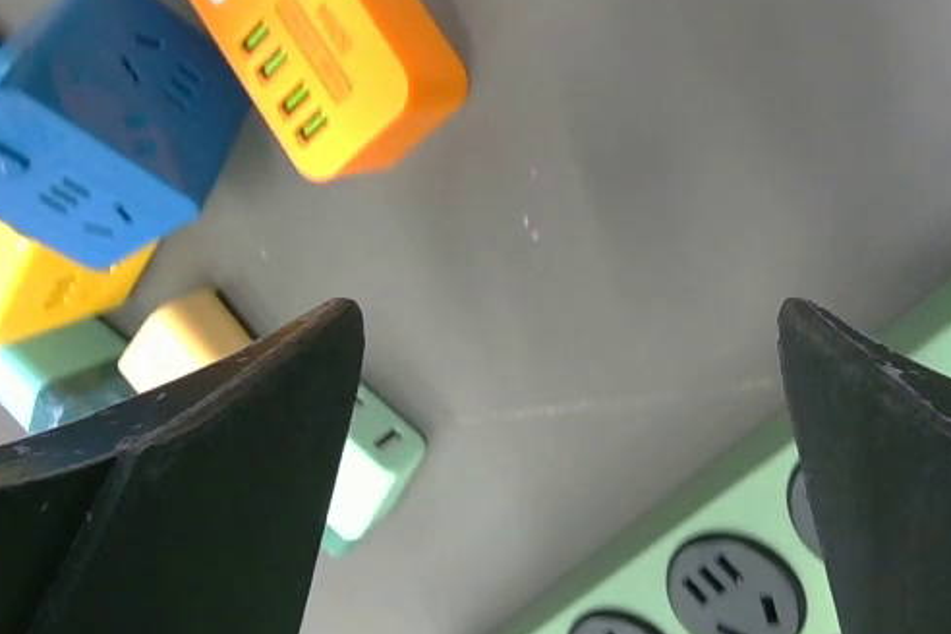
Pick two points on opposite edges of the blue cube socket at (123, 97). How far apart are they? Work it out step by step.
True size ≈ 8.0 cm
Endpoints: (20, 231), (183, 20)
Size in the image = √((183 - 20)² + (231 - 20)²) = 267 px
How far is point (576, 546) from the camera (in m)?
0.249
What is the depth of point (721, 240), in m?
0.210
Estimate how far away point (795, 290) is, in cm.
20.5
